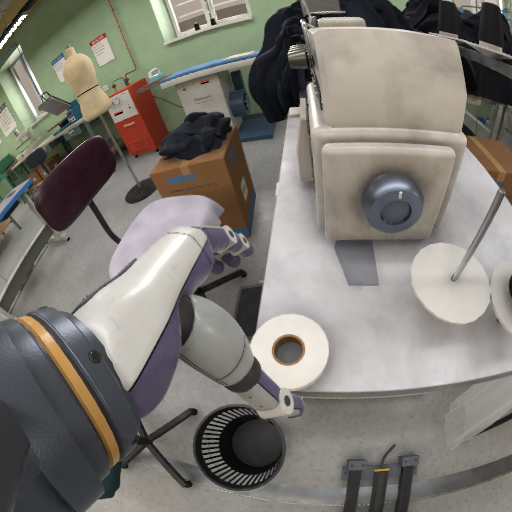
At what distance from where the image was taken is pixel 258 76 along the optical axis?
78.5 cm

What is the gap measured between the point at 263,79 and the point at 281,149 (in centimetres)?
144.5

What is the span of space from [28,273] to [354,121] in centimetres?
275.4

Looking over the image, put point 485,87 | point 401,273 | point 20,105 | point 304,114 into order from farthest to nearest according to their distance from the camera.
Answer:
1. point 20,105
2. point 485,87
3. point 304,114
4. point 401,273

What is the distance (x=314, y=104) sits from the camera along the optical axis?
1.090 ft

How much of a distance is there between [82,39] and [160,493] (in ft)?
14.758

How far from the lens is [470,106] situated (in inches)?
76.41

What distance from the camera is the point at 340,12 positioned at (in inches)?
11.93

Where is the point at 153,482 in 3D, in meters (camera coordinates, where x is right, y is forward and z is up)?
(-0.458, 0.734, -1.011)

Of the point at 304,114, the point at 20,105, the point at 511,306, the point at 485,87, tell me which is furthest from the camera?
the point at 20,105

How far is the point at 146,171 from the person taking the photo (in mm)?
2551

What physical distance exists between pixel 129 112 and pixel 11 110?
3368mm

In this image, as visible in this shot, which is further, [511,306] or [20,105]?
[20,105]

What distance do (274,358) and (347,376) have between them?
9.2 centimetres

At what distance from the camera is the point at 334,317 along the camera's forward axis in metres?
0.316

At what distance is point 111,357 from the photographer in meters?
0.061

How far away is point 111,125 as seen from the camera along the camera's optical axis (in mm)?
3021

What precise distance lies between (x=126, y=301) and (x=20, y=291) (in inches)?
111.94

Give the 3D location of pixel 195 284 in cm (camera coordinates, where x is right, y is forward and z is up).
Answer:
(-2.8, 11.3, -1.3)

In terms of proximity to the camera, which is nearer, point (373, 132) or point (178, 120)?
point (373, 132)

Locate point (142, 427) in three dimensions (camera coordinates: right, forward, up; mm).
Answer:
(-497, 848, -752)

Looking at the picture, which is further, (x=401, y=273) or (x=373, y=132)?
(x=401, y=273)

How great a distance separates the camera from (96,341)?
0.061 m
